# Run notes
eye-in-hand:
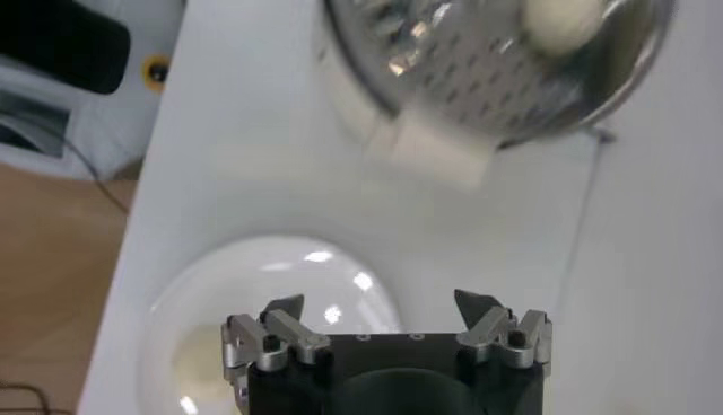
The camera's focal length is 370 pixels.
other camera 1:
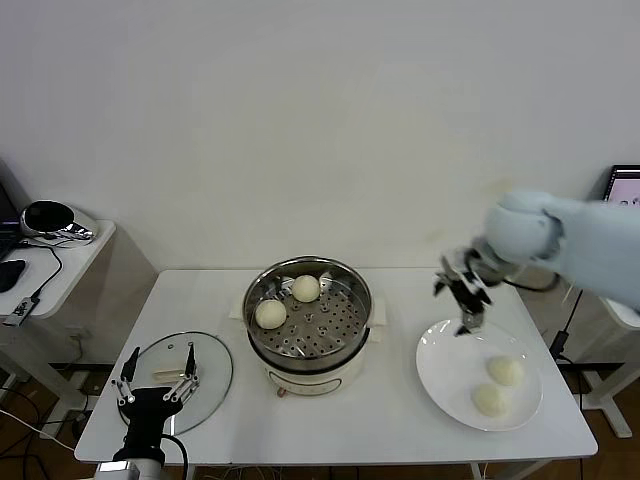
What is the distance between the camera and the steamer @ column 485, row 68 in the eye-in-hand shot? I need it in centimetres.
35.1 centimetres.
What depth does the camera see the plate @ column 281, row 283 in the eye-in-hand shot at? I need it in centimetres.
45.9 centimetres.
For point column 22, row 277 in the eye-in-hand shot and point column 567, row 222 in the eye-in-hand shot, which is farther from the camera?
Point column 22, row 277 in the eye-in-hand shot.
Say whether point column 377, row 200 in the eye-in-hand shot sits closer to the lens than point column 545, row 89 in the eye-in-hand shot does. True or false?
False.
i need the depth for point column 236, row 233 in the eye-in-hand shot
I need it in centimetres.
45.0 centimetres.
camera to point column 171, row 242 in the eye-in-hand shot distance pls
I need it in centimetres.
43.4 centimetres.
